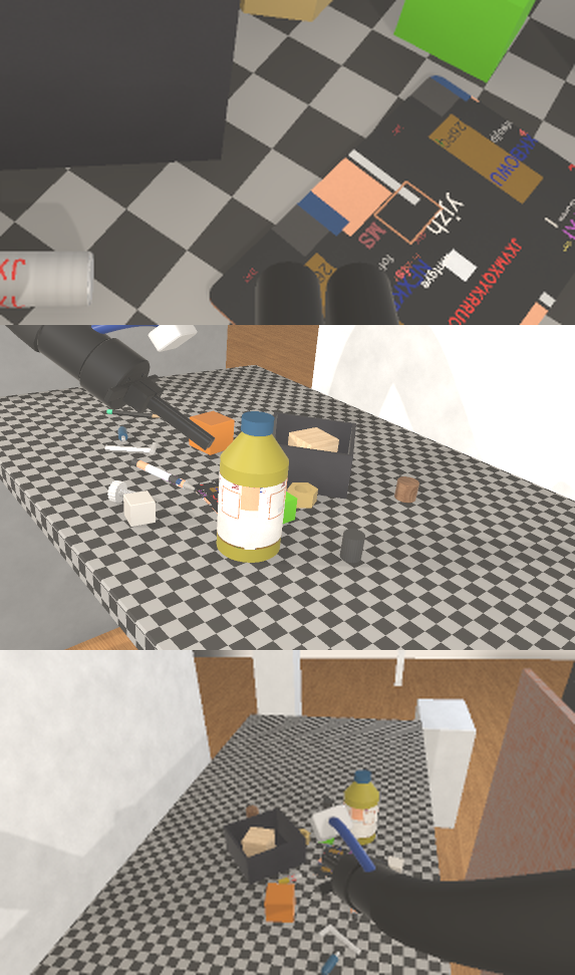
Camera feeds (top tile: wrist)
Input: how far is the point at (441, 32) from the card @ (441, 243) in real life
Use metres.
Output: 0.057
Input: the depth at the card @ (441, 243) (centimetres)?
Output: 18.3
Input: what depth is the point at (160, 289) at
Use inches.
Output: 6.7
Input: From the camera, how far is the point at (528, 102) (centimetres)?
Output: 21.1
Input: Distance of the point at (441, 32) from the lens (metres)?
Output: 0.209
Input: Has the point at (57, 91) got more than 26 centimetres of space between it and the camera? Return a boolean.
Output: False
